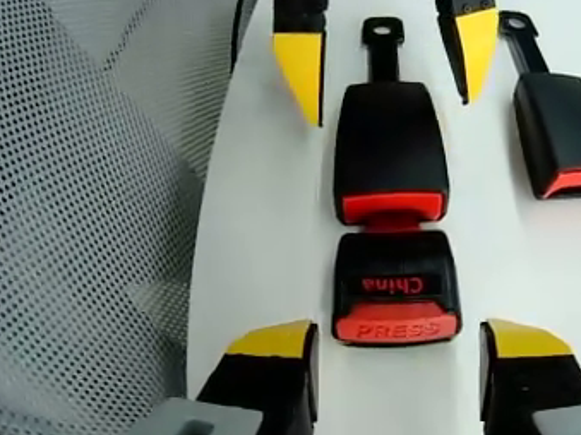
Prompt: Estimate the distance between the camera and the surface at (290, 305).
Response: Approximately 16.9 cm

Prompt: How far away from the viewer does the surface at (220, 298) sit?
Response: Approximately 17.8 cm

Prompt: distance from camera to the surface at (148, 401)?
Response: Approximately 15.5 cm

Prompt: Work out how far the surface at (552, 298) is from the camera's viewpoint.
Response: Approximately 13.8 cm

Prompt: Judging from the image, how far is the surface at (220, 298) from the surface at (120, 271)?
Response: Approximately 5.3 cm

